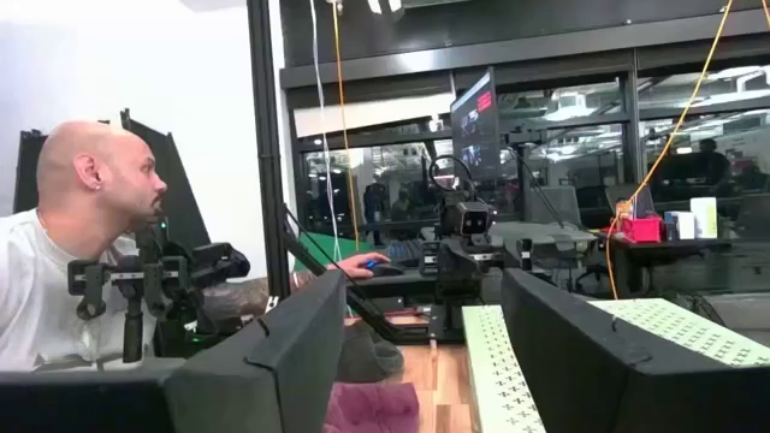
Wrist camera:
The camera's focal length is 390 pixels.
sideways offset of the cloth @ (375, 408) from fingertips - 3.3 centimeters left.
camera-to-cloth @ (375, 408) distance - 49.1 centimeters.
gripper-frame vertical shift to the cloth @ (375, 408) - 34.4 centimeters down.
